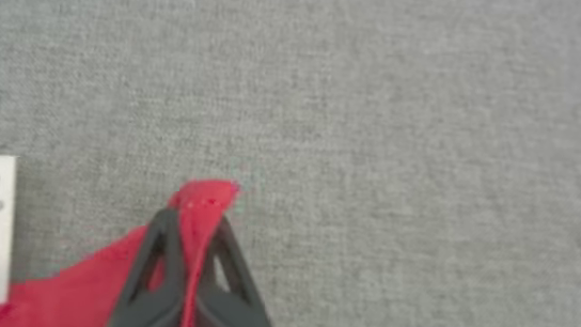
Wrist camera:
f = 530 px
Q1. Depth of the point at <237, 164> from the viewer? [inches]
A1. 5.1 inches.

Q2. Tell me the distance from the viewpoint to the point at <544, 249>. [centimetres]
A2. 14.1 centimetres.

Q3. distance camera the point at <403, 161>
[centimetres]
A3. 14.1 centimetres.

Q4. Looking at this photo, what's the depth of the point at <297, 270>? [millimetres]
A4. 122 millimetres.

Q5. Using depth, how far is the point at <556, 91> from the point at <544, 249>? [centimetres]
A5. 5.0 centimetres.

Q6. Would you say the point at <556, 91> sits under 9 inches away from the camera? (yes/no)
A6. Yes.

